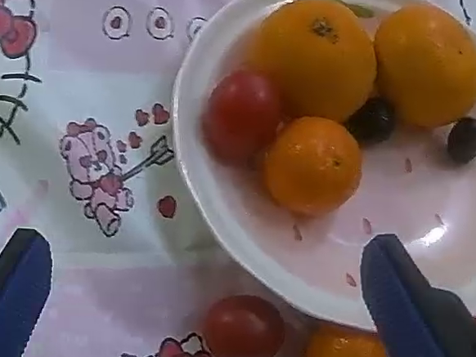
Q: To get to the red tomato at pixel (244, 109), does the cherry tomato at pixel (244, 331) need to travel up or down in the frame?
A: up
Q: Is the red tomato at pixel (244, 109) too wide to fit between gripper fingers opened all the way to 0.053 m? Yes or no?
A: no
